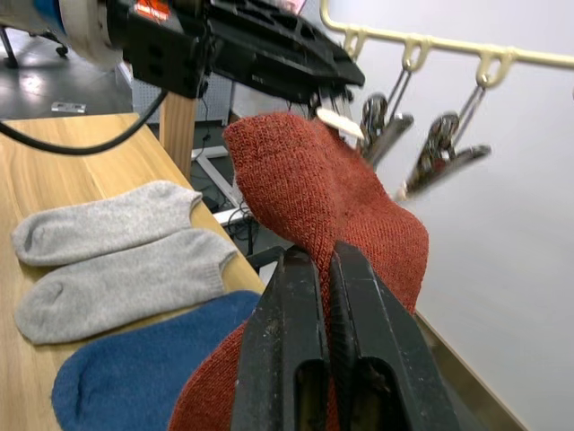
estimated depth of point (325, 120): 14.6cm.
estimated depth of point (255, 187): 9.9cm.
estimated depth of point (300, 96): 16.3cm.
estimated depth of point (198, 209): 42.1cm.
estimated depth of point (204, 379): 9.8cm.
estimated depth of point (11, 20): 16.5cm.
